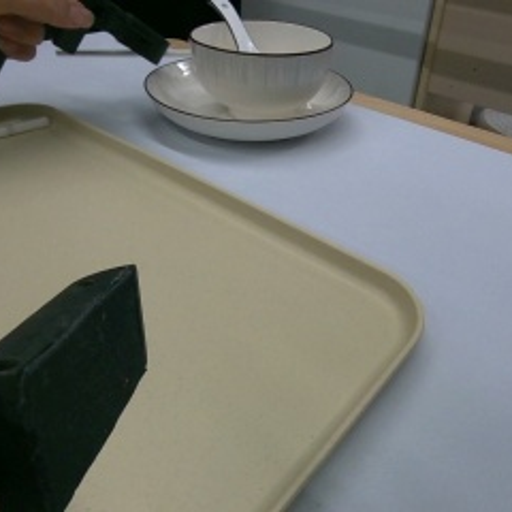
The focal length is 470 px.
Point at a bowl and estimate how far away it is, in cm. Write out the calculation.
Pixel: (265, 82)
Edge pixels: (195, 70), (327, 70)
Size in pixels = 327 - 195 = 132 px
True size ≈ 10.3 cm
Distance from the camera = focal length * true size / size in pixels = 470 * 10.3 / 132 = 36.7 cm
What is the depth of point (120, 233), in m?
0.265
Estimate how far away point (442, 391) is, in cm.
19.5
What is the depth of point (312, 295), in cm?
23.4
